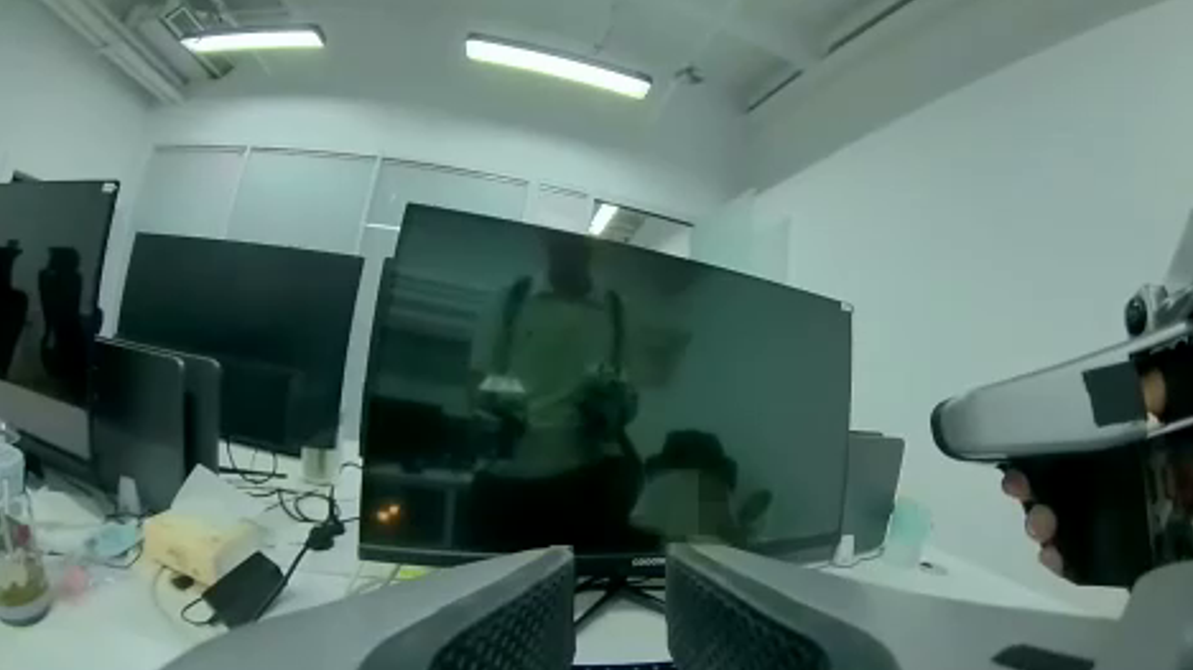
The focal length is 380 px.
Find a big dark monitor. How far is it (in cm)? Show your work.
Position in the image: (600, 401)
Opposite edges: (595, 571), (619, 246)
Size in pixels = sqrt((619 - 595)^2 + (571 - 246)^2) = 326 px
True size: about 36.0 cm
Depth = focal length * true size / size in pixels = 380 * 36.0 / 326 = 42.0 cm
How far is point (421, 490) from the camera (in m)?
0.338
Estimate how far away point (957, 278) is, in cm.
127.6
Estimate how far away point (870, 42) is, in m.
1.788
